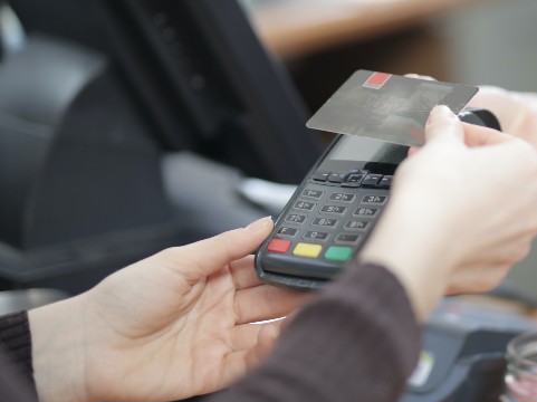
The longest side of the black credit card at pixel x=387, y=107 is approximately 0.086m.
The overall length of the terminal keypad works out to 0.076m.
